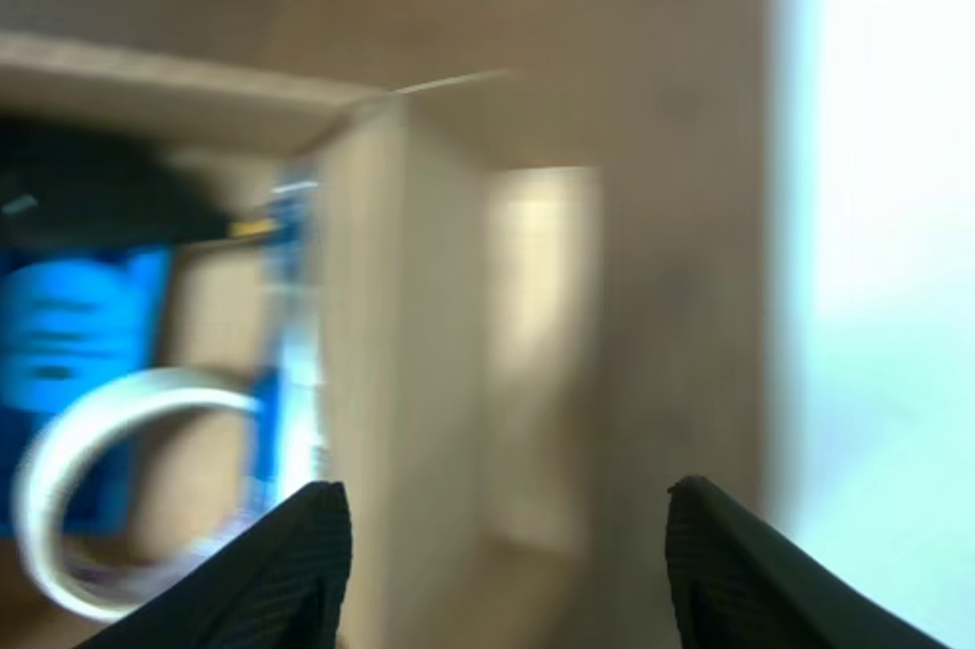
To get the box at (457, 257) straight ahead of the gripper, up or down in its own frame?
down

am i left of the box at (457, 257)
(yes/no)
no

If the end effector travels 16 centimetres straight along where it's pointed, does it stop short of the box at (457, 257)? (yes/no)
yes

